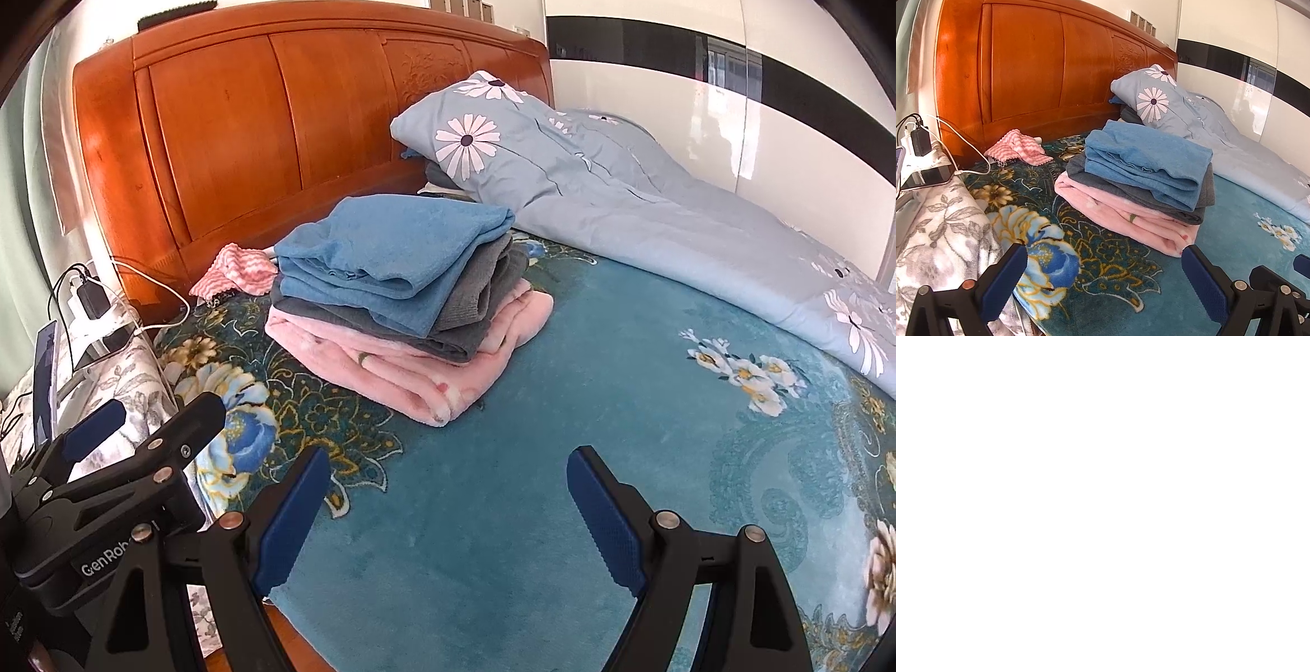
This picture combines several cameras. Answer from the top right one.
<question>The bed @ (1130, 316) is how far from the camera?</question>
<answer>0.184m</answer>
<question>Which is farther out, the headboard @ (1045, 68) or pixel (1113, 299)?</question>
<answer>The headboard @ (1045, 68)</answer>
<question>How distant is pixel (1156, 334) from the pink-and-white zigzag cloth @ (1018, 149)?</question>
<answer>0.511m</answer>
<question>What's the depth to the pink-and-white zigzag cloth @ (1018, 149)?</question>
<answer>0.477m</answer>
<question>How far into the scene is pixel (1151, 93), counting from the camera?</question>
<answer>0.707m</answer>
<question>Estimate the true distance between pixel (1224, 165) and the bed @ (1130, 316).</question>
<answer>0.629m</answer>
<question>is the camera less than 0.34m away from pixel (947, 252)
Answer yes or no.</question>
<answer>Yes</answer>
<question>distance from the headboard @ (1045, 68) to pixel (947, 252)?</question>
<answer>0.578m</answer>
